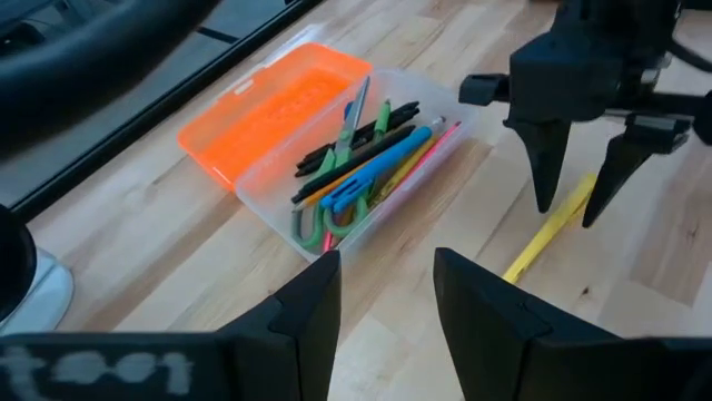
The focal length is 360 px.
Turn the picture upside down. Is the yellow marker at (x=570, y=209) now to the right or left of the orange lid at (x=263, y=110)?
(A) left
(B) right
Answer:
(A)
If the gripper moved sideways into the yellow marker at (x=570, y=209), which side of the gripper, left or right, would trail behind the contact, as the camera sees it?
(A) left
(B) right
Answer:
(A)
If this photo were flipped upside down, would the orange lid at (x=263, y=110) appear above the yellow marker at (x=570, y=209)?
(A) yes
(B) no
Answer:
(B)
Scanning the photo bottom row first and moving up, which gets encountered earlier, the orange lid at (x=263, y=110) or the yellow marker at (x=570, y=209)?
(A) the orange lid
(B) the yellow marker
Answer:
(B)
